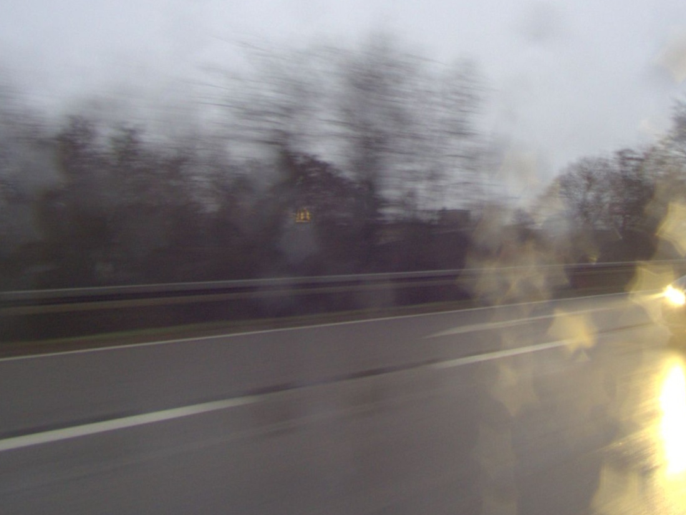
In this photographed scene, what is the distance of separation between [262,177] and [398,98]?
5379 mm

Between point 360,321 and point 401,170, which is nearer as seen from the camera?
point 360,321

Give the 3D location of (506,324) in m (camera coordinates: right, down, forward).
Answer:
(2.63, 1.03, 9.78)

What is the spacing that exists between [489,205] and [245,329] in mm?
9995

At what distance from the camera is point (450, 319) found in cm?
1052

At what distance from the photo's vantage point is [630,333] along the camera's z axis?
28.9 feet

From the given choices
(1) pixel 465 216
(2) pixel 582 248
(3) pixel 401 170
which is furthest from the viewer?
(2) pixel 582 248

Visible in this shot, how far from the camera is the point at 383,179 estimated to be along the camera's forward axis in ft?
54.6

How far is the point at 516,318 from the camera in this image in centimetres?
1062

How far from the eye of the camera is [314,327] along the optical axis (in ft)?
32.1

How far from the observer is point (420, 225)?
1620 centimetres

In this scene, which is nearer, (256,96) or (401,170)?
(256,96)

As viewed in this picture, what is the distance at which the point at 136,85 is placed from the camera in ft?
43.4

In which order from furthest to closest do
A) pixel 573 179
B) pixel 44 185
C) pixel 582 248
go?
pixel 573 179 > pixel 582 248 > pixel 44 185

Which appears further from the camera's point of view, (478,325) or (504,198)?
(504,198)

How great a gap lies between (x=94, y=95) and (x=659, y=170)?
89.9 feet

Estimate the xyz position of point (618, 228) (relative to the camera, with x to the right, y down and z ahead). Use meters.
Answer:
(11.49, -1.15, 24.72)

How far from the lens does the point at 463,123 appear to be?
1653 cm

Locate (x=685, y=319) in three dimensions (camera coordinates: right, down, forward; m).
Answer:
(4.68, 0.82, 8.09)

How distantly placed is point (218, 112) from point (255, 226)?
3241 mm

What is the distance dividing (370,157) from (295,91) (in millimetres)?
3280

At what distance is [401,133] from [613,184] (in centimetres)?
1443

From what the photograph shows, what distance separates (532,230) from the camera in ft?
60.6
